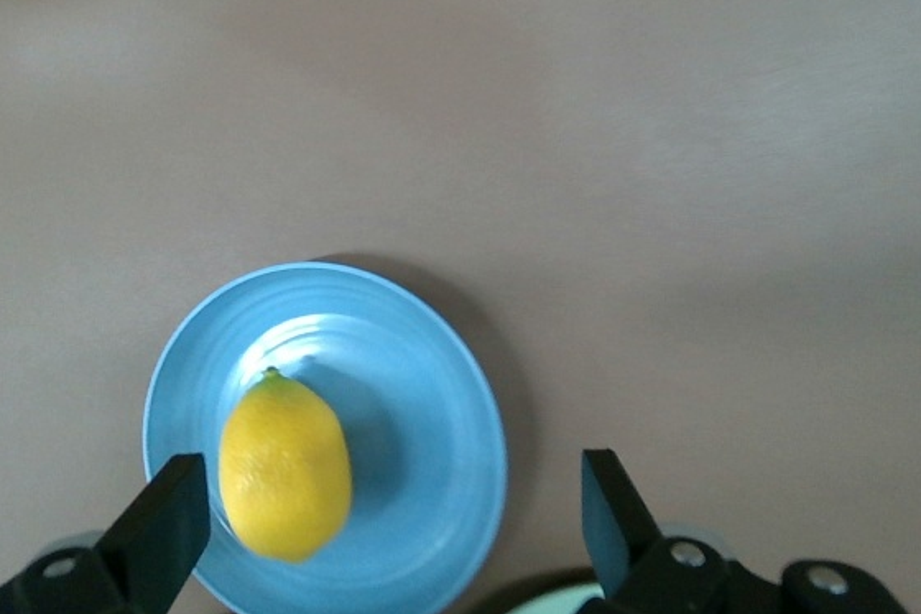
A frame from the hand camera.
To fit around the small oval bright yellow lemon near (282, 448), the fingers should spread 6.1cm.
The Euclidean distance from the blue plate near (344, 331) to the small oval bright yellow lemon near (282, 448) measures 6.8cm.
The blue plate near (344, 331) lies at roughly 33.6cm from the camera.
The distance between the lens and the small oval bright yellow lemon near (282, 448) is 29.2cm.
